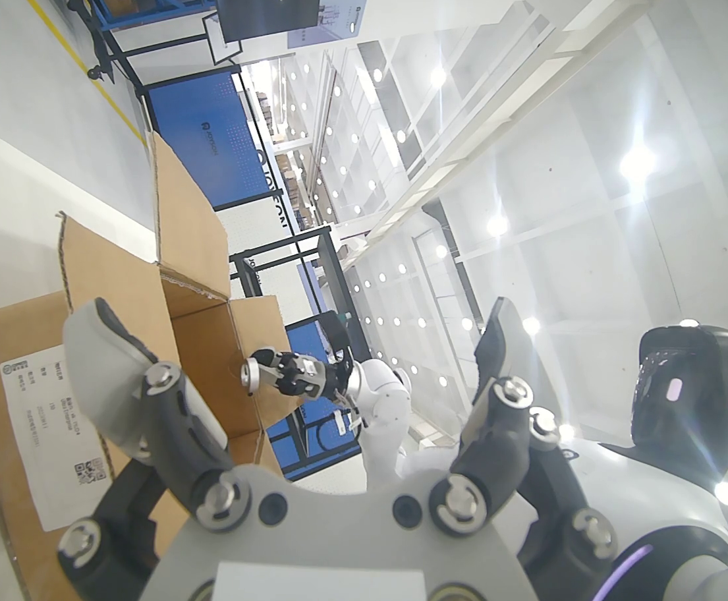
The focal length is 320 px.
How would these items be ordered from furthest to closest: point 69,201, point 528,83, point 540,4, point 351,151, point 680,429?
point 351,151, point 528,83, point 540,4, point 680,429, point 69,201

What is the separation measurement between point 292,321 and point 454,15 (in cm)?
395.2

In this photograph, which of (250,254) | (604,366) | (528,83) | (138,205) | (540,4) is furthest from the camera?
(604,366)

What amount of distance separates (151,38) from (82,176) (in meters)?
2.003

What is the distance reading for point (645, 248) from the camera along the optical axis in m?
4.155

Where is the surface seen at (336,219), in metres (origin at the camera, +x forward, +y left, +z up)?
(6.477, 0.560, 1.686)

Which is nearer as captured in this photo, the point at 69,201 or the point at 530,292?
the point at 69,201

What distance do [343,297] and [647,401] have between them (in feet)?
2.910

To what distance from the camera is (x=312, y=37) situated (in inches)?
121.33

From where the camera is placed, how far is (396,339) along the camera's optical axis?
24.342ft

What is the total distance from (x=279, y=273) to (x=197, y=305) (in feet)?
9.071

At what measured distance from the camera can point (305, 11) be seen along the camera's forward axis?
7.137 feet

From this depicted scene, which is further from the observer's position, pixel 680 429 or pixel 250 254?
pixel 250 254

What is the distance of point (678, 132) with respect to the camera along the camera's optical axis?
371.3 cm

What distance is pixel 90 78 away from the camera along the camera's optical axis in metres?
1.907

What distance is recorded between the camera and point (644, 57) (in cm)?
356.9

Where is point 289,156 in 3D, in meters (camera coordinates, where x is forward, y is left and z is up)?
(5.890, 1.436, 2.787)

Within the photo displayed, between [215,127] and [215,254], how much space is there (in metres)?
3.396

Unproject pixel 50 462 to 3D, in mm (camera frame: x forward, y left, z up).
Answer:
(189, 212, -111)

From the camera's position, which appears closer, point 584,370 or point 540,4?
point 540,4

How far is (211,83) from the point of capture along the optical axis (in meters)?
3.035

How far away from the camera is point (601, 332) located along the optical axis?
474.8 centimetres

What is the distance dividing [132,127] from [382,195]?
4604 mm
